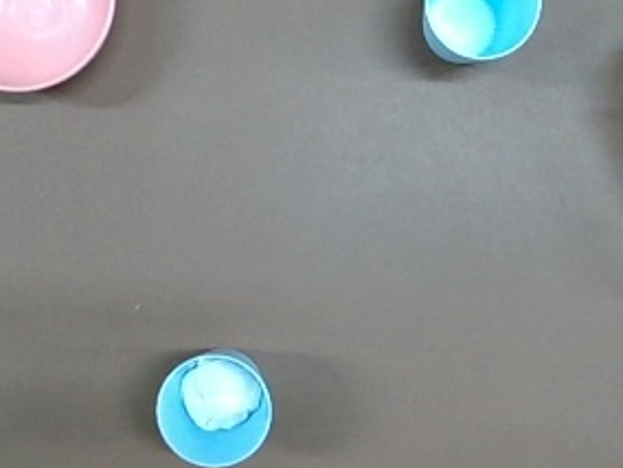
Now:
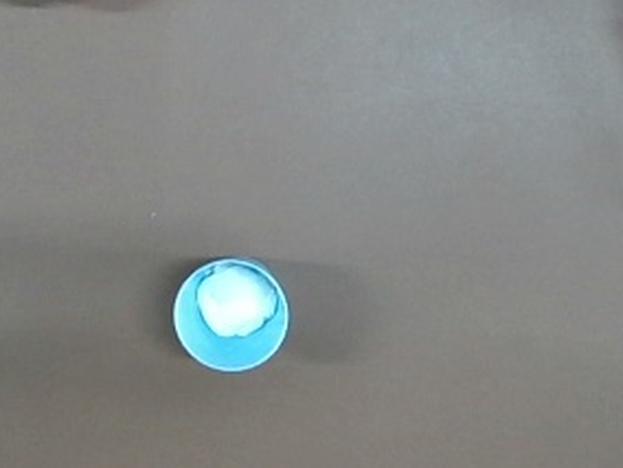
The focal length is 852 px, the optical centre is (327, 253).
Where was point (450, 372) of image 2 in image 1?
[438, 463]
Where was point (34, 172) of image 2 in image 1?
[18, 266]
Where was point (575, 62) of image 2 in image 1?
[554, 152]
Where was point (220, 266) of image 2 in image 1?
[203, 360]
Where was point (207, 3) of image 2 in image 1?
[191, 99]
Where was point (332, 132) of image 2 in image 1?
[315, 224]
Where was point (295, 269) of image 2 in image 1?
[279, 360]
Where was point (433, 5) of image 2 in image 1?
[413, 99]
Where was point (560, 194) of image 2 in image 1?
[543, 282]
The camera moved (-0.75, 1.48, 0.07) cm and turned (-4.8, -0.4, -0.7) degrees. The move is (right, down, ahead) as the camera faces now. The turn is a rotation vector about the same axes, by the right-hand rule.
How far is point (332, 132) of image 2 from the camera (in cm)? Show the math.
Same point in image 1: (315, 224)
Lens distortion: small
Corrected for the turn = (315, 224) rotated by (4.8, 0.4, 0.7) degrees = (322, 152)
Parallax in y = 152 - 132 = 20 px
Pixels from centre = 152 - 253 = -101 px
Depth = (focal length * move down - pixels from centre * move ahead) / parallax = (852 * 1.48 - (-101) * 0.07) / 20 = (1260.96 - (-7.07)) / 20 = 1268.03 / 20 = 63.4 cm
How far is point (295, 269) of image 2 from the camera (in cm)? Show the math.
Same point in image 1: (279, 360)
Lens distortion: small
Corrected for the turn = (279, 360) rotated by (4.8, 0.4, 0.7) degrees = (284, 288)
Parallax in y = 288 - 269 = 19 px
Pixels from centre = 288 - 253 = 35 px
Depth = (focal length * move down - pixels from centre * move ahead) / parallax = (852 * 1.48 - 35 * 0.07) / 19 = (1260.96 - 2.45) / 19 = 1258.51 / 19 = 66.2 cm
